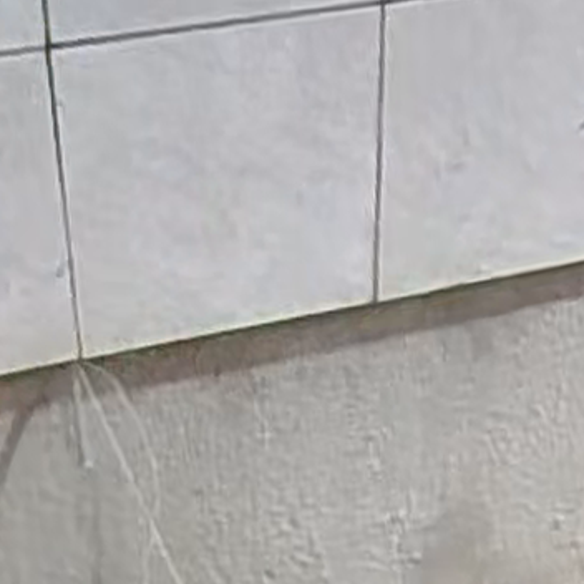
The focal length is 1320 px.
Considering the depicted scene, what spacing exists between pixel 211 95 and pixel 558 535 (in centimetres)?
39.5

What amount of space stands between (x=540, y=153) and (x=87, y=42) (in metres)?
0.24

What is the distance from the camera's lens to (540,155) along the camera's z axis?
0.67 m

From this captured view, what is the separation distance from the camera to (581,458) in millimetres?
804

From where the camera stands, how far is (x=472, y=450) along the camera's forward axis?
767mm

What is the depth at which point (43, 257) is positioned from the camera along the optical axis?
58.5cm

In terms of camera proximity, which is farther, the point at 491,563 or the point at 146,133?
the point at 491,563

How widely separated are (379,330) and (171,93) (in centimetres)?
18.9

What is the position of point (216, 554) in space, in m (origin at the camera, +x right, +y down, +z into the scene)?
(-0.042, 0.147, 0.734)

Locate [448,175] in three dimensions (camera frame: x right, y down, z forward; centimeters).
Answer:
(7.5, -5.6, 64.9)

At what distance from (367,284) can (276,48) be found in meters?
0.14

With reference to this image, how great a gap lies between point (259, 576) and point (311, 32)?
326 millimetres

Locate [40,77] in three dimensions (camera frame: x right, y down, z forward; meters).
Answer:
(-0.103, -0.088, 0.543)

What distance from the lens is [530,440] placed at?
0.78 m

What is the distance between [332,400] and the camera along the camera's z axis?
0.71 m

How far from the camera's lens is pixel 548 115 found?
2.169 ft

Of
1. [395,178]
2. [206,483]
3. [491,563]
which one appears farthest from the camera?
[491,563]

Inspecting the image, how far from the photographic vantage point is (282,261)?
24.81 inches

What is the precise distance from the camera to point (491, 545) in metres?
0.81

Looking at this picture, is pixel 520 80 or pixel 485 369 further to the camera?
pixel 485 369

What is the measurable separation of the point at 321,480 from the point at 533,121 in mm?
227

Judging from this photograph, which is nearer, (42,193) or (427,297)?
(42,193)

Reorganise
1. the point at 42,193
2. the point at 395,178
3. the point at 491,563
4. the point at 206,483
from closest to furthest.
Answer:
the point at 42,193, the point at 395,178, the point at 206,483, the point at 491,563
